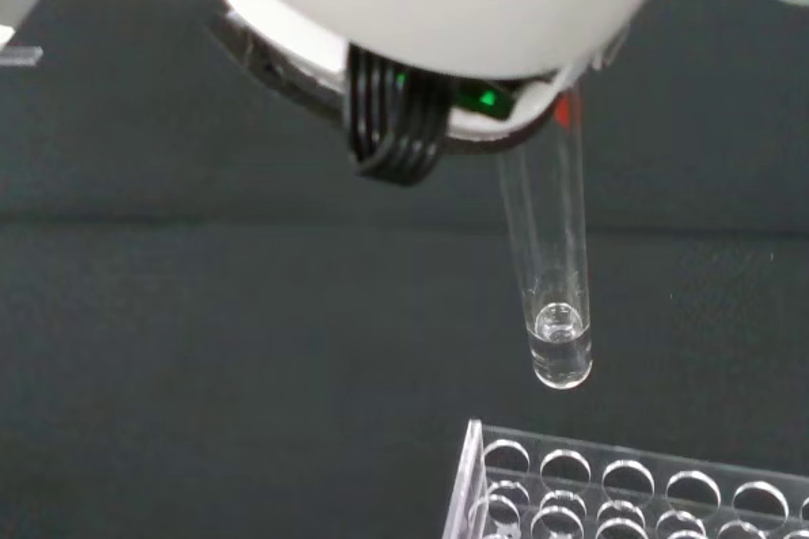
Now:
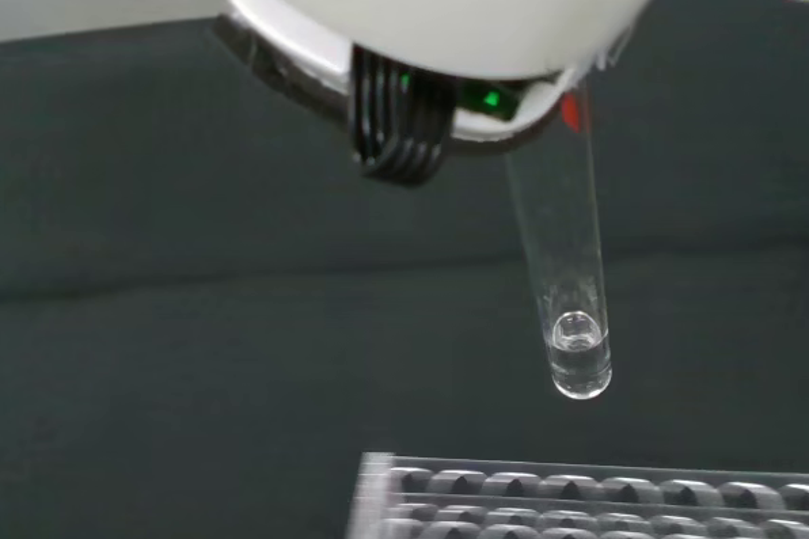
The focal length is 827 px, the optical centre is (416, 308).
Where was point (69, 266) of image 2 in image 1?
[177, 196]
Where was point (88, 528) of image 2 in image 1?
[175, 464]
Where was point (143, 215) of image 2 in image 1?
[255, 151]
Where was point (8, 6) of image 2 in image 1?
out of view
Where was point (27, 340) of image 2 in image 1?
[130, 265]
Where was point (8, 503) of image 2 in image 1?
[97, 428]
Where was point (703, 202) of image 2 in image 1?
out of view
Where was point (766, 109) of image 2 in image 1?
out of view
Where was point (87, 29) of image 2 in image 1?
out of view
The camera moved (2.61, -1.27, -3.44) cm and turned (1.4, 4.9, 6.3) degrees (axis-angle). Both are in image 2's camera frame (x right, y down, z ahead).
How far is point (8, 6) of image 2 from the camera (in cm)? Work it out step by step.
Same point in image 1: out of view, so can't triangulate
Depth ≈ 81.2 cm
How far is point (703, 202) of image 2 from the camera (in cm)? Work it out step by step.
Same point in image 1: out of view, so can't triangulate
Depth ≈ 55.2 cm
